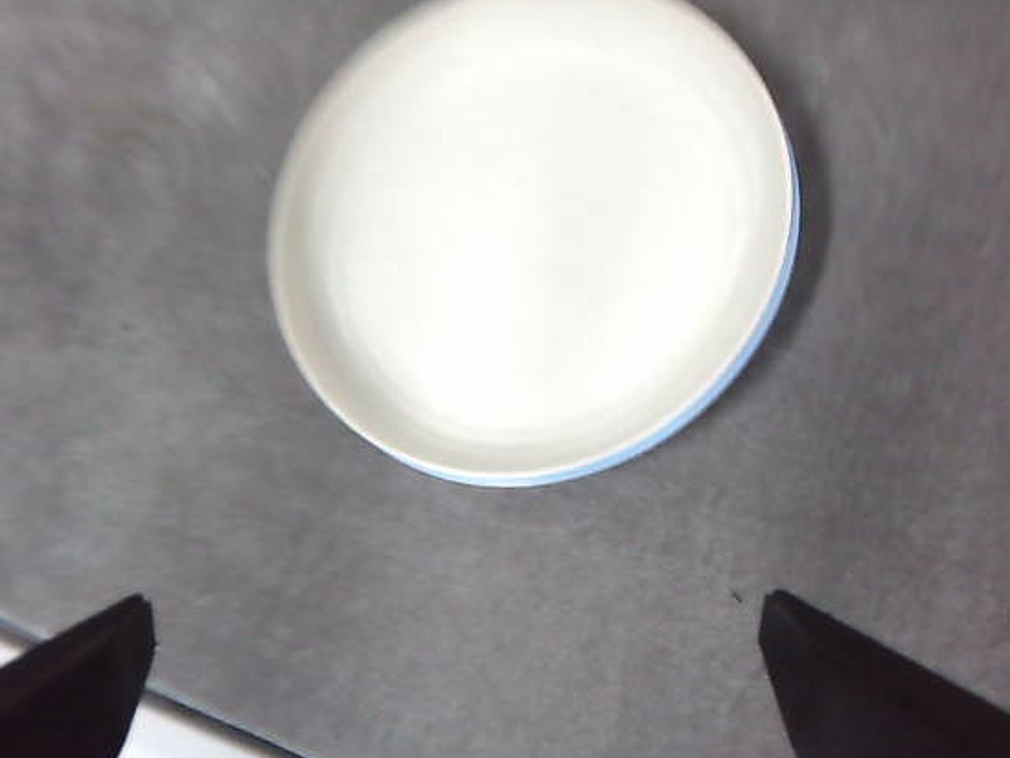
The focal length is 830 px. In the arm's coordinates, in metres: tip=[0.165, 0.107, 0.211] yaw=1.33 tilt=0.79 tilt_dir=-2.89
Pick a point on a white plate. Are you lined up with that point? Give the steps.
White plate: pixel (532, 223)
Going straight down, the gripper lands at: (688, 659)
Error right in the image ≈ -0.047 m
Error up in the image ≈ 0.172 m
Image right, in the arm's axes = (cos(yaw), sin(yaw)) = (cos(1.33), sin(1.33)) = (0.238, 0.971)
Image up, in the arm's axes = (-sin(yaw), cos(yaw)) = (-0.971, 0.238)
Move = error right × image right + error up × image up = -0.047 × (0.238, 0.971) + 0.172 × (-0.971, 0.238) = (-0.178, -0.005) m
Goal = tip + move = (0.165, 0.107) + (-0.178, -0.005) = (-0.013, 0.102) m
Length of the move = √((-0.178)² + (-0.005)²) = 0.178 m
Lined up (within 0.02 m)? 0.178 ≥ 0.02, so no
